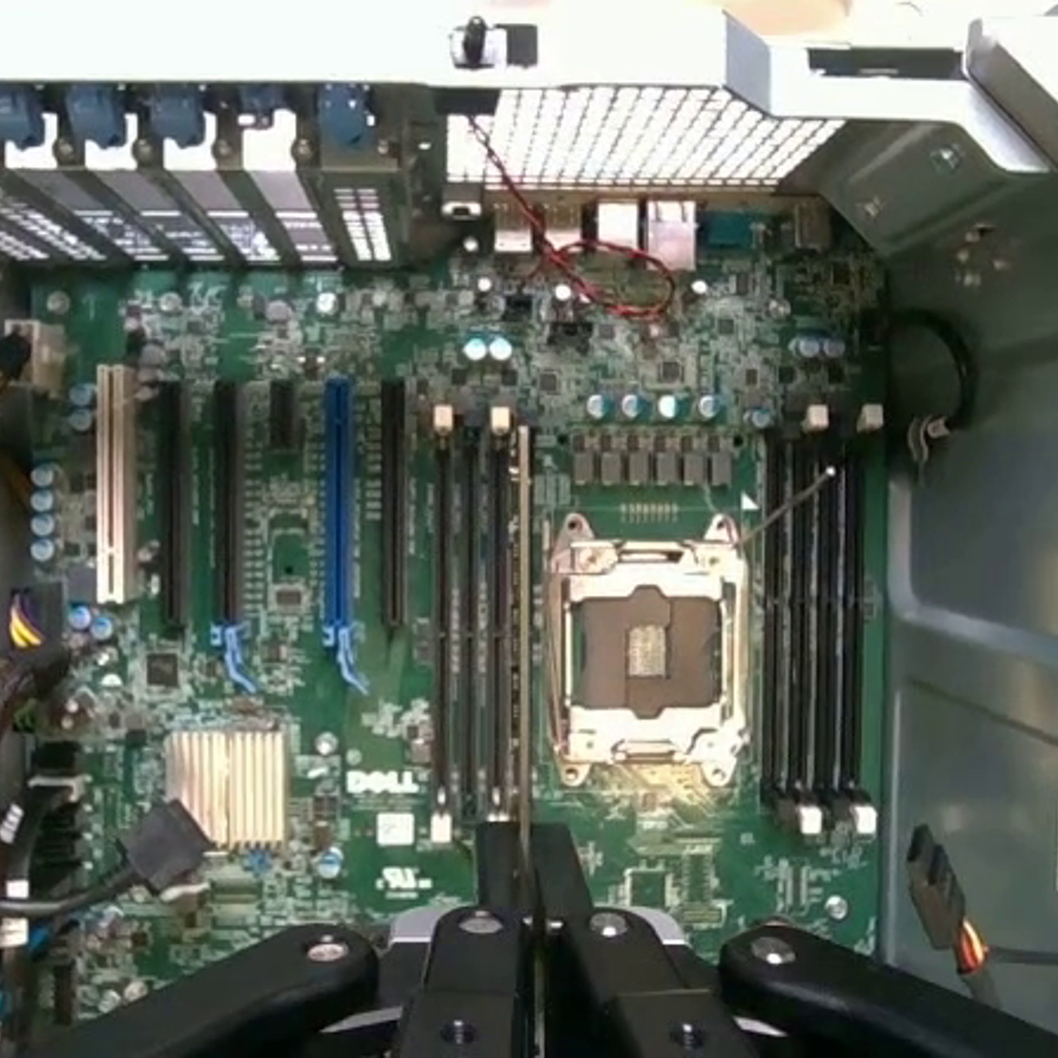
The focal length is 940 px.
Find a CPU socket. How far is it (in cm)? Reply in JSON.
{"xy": [649, 637], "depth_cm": 35.6}
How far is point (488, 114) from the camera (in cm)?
22.8
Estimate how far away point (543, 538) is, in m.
0.355
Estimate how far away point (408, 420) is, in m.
0.354
